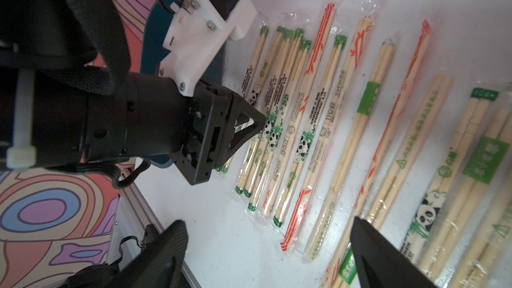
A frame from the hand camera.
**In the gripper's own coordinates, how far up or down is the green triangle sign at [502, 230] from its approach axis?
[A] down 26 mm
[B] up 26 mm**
[A]

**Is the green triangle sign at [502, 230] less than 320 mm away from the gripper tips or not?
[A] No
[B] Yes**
[B]

